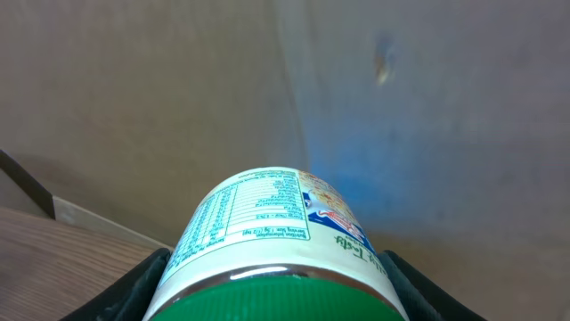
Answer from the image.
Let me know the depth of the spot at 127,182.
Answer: 13.4 inches
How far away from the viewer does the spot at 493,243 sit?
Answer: 6.1 inches
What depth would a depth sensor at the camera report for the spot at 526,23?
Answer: 3.6 inches
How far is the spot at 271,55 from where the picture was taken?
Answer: 5.5 inches
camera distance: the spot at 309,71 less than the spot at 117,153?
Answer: yes
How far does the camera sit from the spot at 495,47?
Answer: 3.9 inches
